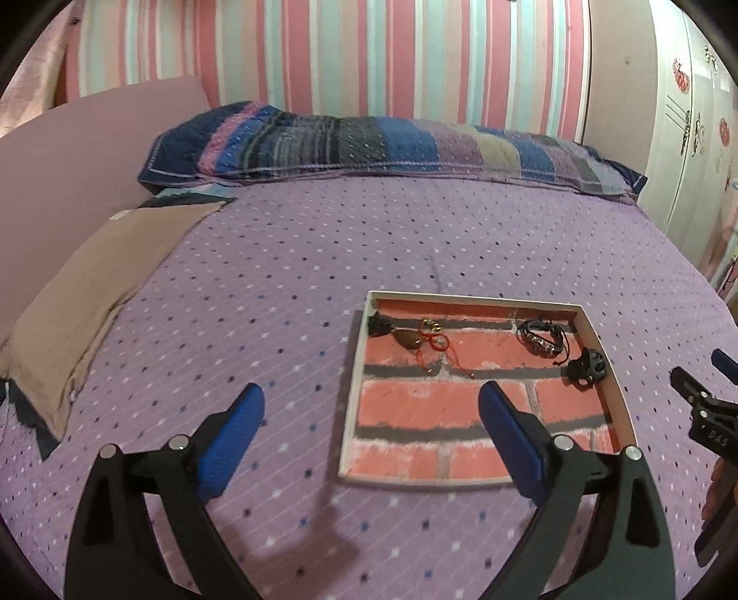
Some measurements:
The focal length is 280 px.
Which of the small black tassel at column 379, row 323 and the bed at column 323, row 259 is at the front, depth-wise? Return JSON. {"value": "small black tassel"}
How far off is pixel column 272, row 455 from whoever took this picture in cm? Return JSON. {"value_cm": 24.2}
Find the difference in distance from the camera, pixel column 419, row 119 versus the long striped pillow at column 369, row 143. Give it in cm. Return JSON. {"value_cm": 43.4}
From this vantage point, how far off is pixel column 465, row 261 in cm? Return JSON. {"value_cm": 48.8}
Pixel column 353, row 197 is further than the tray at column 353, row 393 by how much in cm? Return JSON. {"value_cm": 44.8}
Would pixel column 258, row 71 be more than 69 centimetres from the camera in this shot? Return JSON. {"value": true}
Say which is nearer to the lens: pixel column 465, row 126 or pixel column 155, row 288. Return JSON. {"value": "pixel column 155, row 288"}
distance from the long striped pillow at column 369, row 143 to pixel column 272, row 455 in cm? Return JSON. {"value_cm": 91.4}
